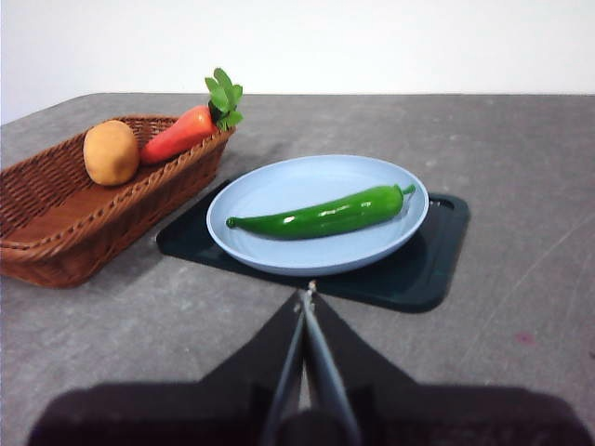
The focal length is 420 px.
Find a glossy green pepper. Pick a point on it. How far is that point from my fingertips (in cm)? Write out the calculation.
Where the fingertips would meet: pixel (304, 302), depth ≈ 13.4 cm
Glossy green pepper: pixel (321, 214), depth ≈ 35.9 cm
Ahead = object depth − fingertip depth = 35.9 − 13.4 = 22.5 cm
Right of the fingertips ≈ 1.4 cm
Down from the fingertips ≈ -3.2 cm
Total distance = √(ahead² + right² + down²) = √(22.5² + 1.4² + (-3.2)²) = 22.8 cm
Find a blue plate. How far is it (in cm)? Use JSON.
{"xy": [269, 190], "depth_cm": 44.5}
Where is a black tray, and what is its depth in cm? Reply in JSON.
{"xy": [419, 265], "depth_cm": 33.1}
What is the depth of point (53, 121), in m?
0.823
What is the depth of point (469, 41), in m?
0.646
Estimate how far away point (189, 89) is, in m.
0.885
